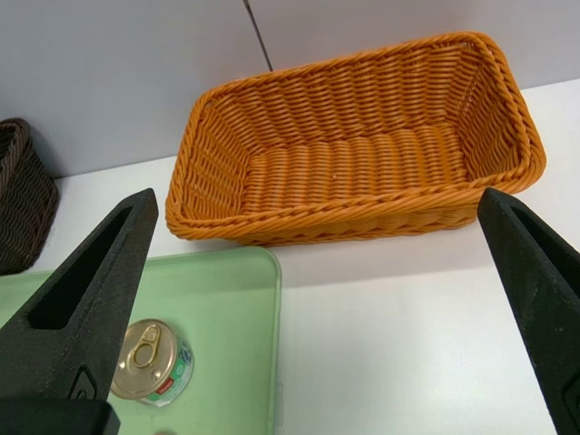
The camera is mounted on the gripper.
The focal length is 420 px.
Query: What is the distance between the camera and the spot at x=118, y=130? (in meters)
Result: About 0.520 m
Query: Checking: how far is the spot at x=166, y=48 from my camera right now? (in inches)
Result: About 16.8 in
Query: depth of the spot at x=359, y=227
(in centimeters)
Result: About 37.1 cm
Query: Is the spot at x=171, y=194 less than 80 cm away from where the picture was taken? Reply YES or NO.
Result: YES
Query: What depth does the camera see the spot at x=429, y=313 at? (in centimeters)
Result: About 34.0 cm
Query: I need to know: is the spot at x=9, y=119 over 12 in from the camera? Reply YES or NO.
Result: YES
